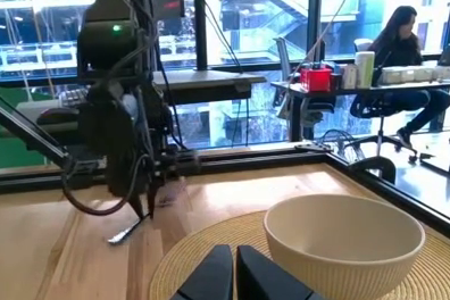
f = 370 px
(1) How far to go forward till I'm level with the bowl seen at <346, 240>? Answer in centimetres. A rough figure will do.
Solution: Estimated 28 cm.
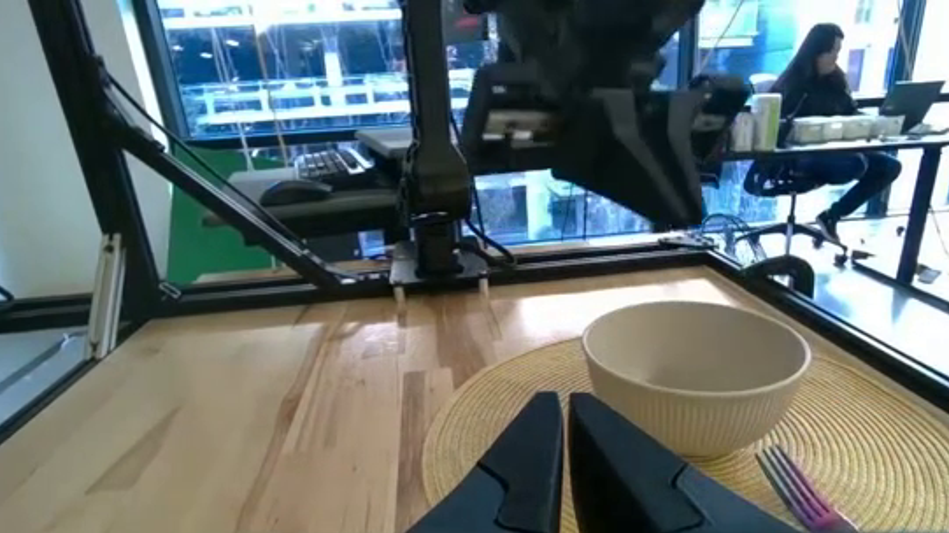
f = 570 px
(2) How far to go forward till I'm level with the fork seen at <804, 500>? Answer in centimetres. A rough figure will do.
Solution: Estimated 17 cm.
